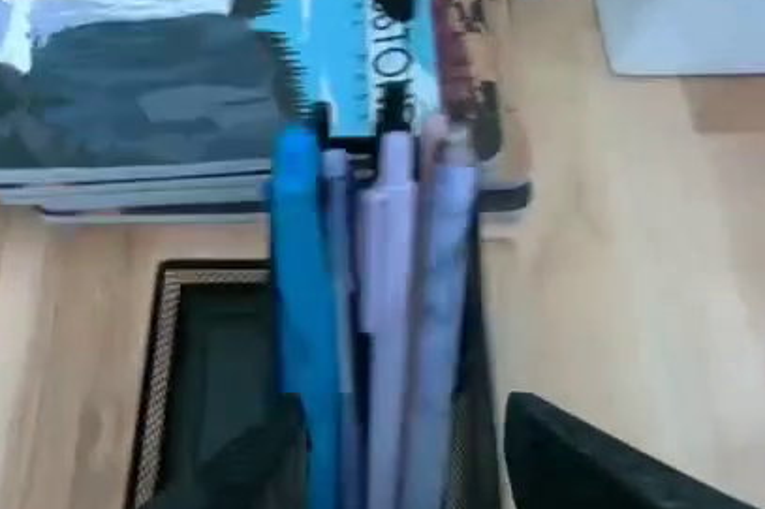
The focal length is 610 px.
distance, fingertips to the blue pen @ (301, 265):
48 millimeters.
